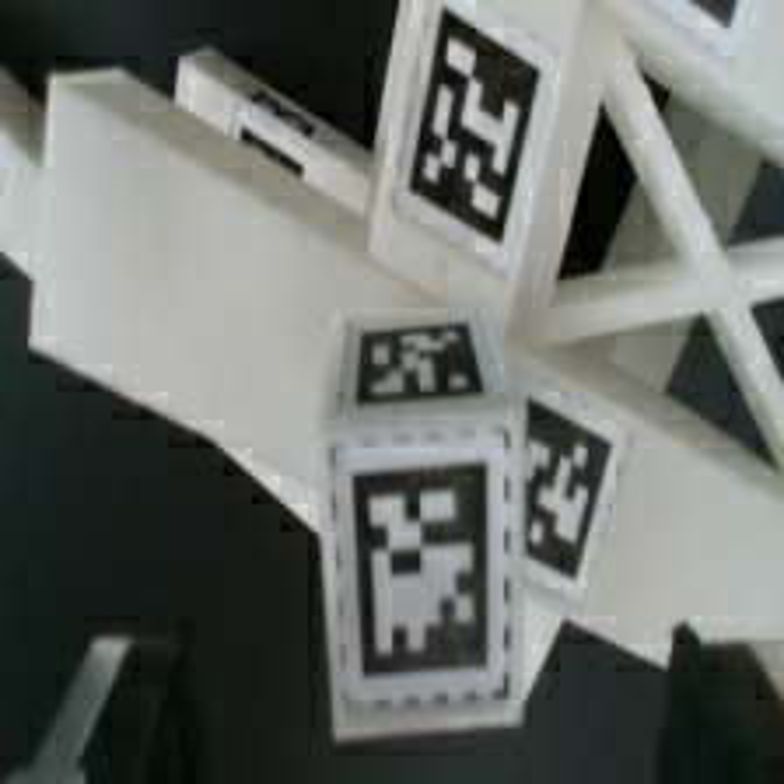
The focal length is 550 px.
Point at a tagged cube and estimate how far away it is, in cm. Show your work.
Location: (421, 484)
Opposite edges: (323, 525), (519, 525)
Apparent size = 519 - 323 = 196 px
Physical size ≈ 2.9 cm
Distance = focal length × physical size / apparent size = 550 × 2.9 / 196 = 8.1 cm
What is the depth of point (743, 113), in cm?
11.2
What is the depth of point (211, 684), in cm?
24.0
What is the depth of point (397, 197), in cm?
10.8
